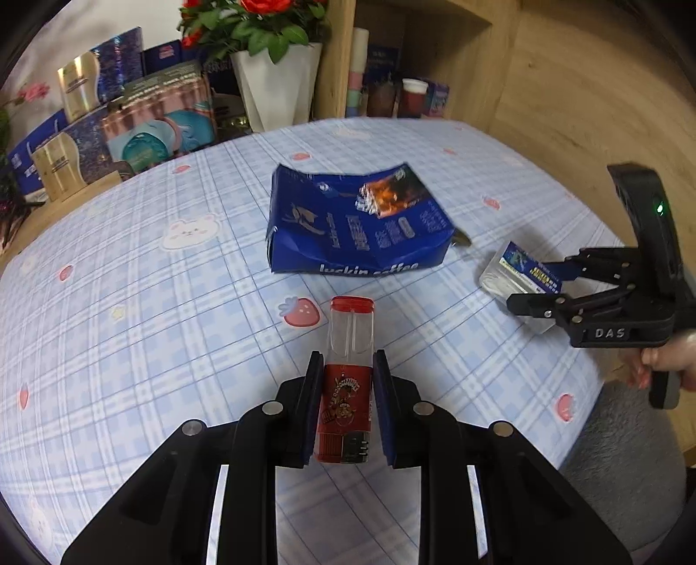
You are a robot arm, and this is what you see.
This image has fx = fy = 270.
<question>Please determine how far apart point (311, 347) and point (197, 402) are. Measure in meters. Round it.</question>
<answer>0.09 meters</answer>
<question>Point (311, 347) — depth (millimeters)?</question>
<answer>174 millimeters</answer>
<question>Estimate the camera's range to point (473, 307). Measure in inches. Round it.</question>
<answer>8 inches</answer>
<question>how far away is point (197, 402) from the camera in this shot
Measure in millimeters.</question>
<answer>141 millimeters</answer>
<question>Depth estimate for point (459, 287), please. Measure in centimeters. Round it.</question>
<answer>22 centimeters</answer>
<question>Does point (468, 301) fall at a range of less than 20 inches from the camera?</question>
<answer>yes</answer>
